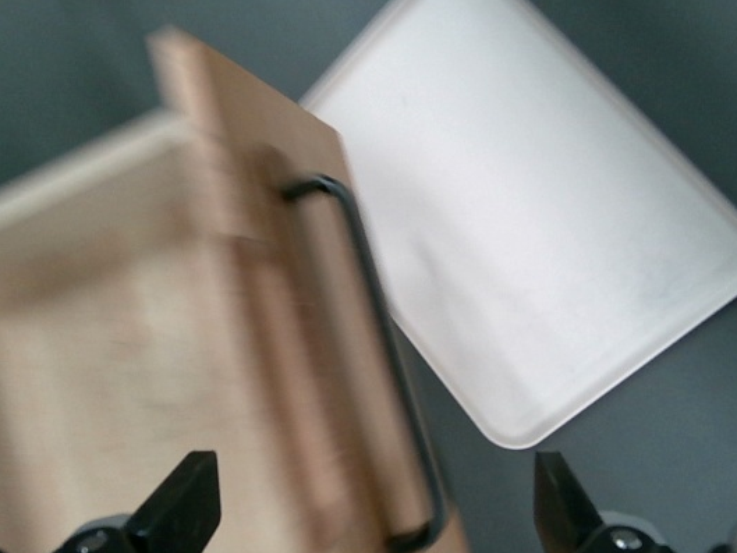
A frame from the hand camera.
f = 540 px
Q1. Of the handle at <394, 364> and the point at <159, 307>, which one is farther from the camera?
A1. The point at <159, 307> sits farther back.

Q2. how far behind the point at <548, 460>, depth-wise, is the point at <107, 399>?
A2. Depth difference is 23.4 cm.

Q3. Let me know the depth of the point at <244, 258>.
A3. Somewhere near 21.1 cm.

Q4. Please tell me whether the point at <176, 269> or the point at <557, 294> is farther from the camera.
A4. The point at <557, 294> sits farther back.

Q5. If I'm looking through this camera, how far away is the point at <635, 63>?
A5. It's about 41.6 cm away.

